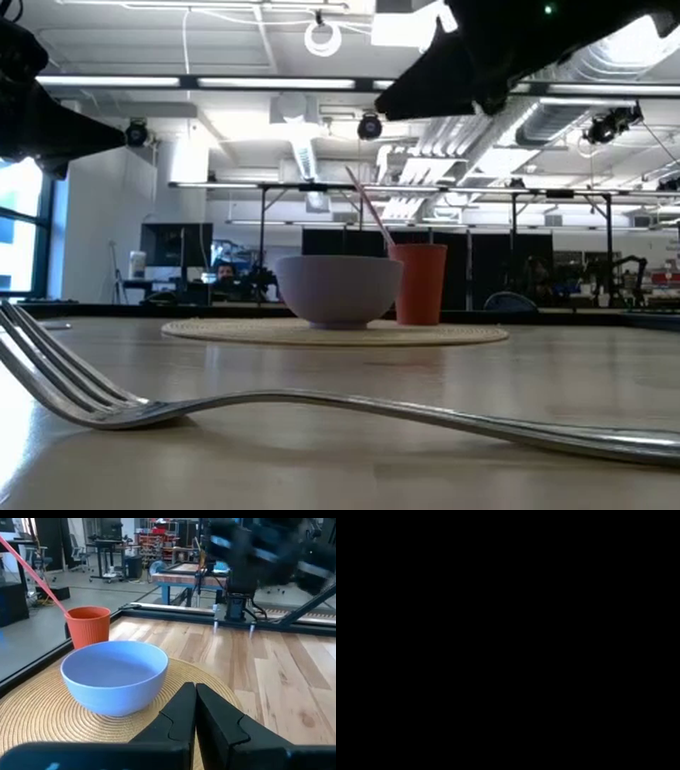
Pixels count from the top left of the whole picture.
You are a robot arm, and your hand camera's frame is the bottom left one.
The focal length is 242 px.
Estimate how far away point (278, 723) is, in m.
0.35
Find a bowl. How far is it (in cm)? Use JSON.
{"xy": [114, 675], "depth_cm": 40.2}
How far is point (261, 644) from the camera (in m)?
0.62
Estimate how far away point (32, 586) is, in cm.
419.3
